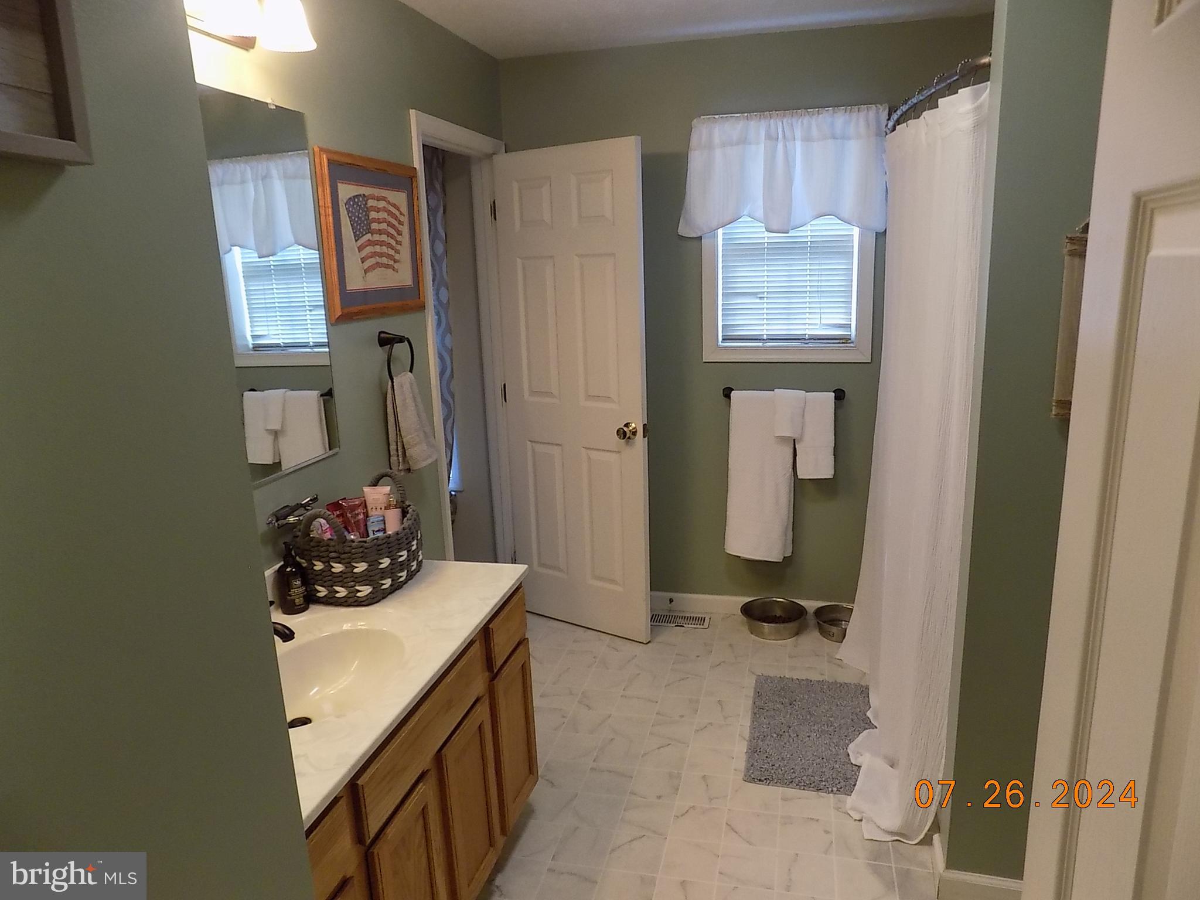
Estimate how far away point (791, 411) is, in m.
3.273
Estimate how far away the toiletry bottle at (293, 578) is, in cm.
191.2
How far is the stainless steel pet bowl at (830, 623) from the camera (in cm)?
343.7
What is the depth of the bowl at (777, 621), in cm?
345.7
